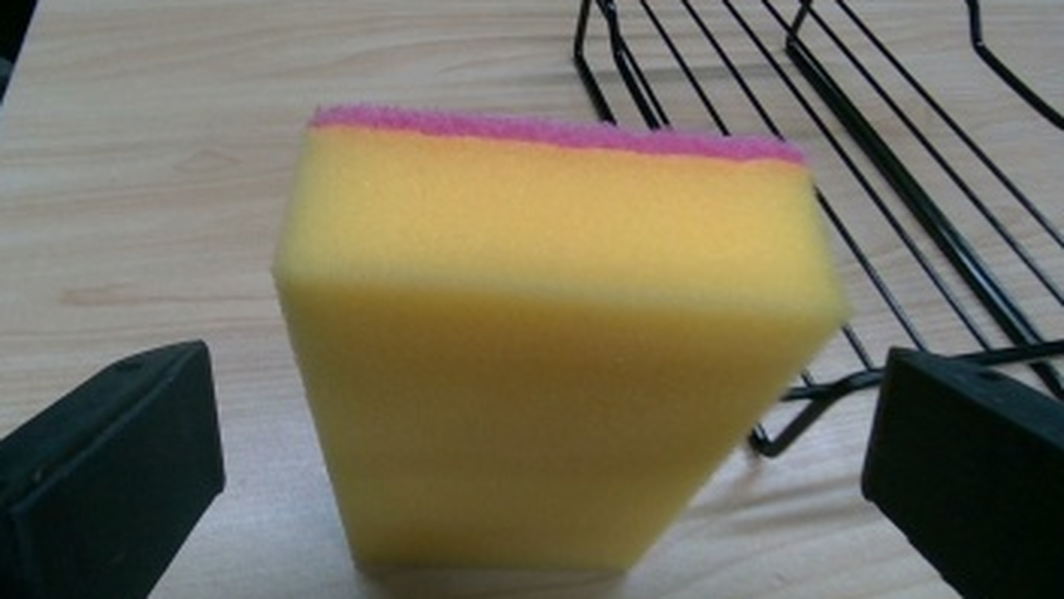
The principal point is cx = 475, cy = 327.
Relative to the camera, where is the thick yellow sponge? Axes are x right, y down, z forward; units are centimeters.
[1.0, -0.4, 7.7]
